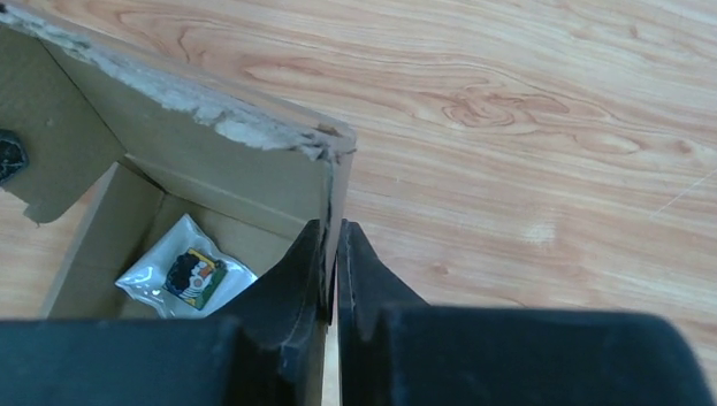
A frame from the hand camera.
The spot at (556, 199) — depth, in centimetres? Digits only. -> 31.0
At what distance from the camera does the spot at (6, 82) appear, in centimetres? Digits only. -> 13.9
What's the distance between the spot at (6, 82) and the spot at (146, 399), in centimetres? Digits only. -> 14.9
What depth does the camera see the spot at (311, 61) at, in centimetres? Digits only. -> 30.1
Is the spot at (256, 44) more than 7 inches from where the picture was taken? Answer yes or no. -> yes
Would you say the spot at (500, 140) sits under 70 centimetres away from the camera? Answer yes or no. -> yes
